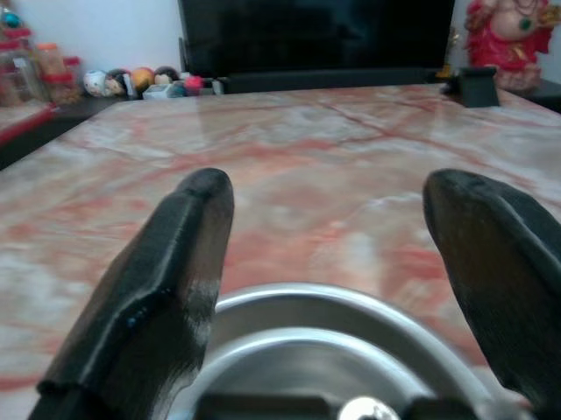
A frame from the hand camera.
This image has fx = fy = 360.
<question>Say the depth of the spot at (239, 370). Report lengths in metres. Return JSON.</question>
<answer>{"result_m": 0.170}</answer>
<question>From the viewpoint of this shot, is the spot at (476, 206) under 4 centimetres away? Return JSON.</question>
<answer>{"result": false}</answer>
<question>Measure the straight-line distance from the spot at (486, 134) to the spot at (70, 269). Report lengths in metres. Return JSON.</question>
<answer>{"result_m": 0.546}</answer>
